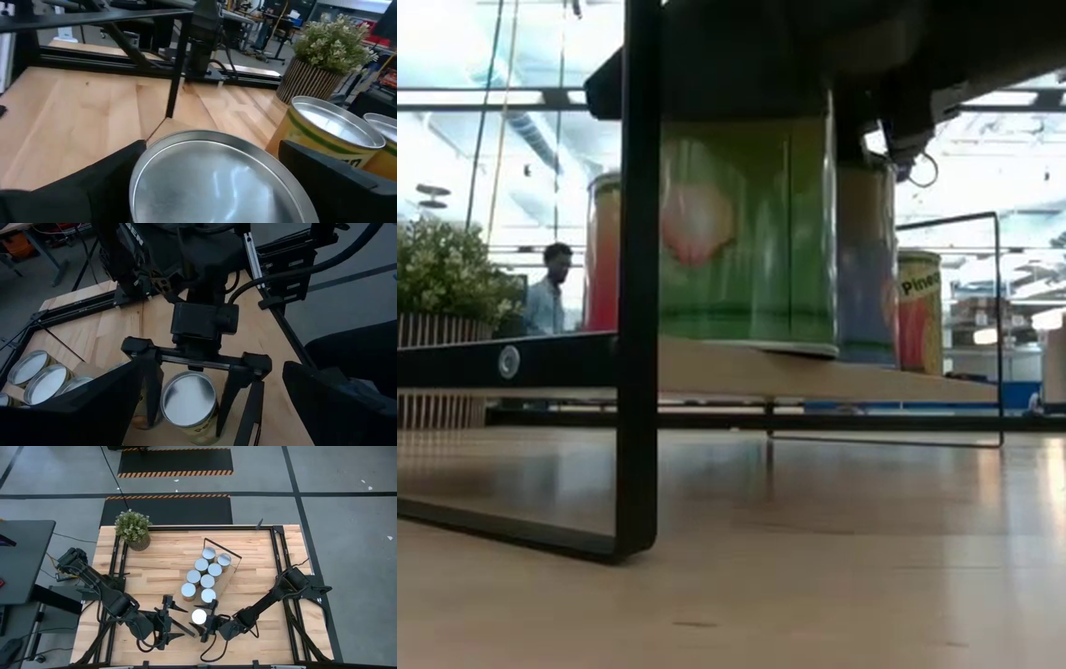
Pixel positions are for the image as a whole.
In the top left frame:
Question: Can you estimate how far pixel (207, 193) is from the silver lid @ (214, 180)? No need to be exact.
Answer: Just about 8 mm.

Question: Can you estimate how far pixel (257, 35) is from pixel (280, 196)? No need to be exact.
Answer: Just about 4900 mm.

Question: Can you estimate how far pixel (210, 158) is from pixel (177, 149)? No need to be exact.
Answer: Just about 17 mm.

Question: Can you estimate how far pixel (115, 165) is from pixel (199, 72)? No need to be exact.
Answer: Just about 456 mm.

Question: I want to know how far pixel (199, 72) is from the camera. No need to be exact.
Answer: Roughly 512 mm from the viewpoint.

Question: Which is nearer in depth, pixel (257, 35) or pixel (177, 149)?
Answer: Pixel (177, 149) is closer to the camera.

